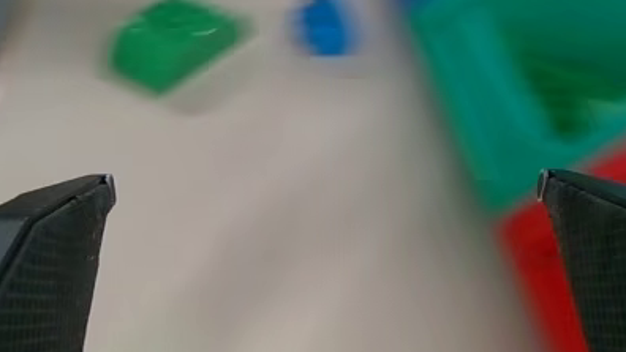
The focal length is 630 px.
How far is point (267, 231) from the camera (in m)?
0.215
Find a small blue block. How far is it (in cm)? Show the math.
Pixel: (326, 29)
Edges: (296, 26), (351, 26)
Apparent span = 351 - 296 = 55 px
Actual span: about 2.6 cm
Distance from the camera = focal length * actual span / apparent span = 630 * 2.6 / 55 = 29.8 cm
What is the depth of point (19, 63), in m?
0.265
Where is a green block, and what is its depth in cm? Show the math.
Pixel: (177, 35)
Edges: (150, 5), (195, 72)
Apparent span = sqrt((195 - 150)^2 + (72 - 5)^2) = 81 px
Actual span: about 3.6 cm
Distance from the camera = focal length * actual span / apparent span = 630 * 3.6 / 81 = 28.0 cm
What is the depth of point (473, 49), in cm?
23.7
